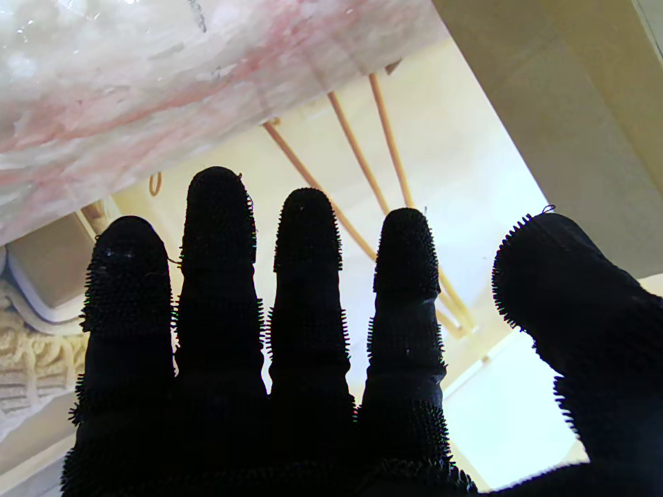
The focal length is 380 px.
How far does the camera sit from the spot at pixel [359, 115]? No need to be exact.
54 cm

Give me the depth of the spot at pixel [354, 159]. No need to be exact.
54 cm

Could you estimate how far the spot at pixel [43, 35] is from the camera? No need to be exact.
17 cm

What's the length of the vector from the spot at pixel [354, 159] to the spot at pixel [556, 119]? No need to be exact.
32 cm

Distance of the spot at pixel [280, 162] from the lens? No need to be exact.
51 cm

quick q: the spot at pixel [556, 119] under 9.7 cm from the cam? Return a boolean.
false

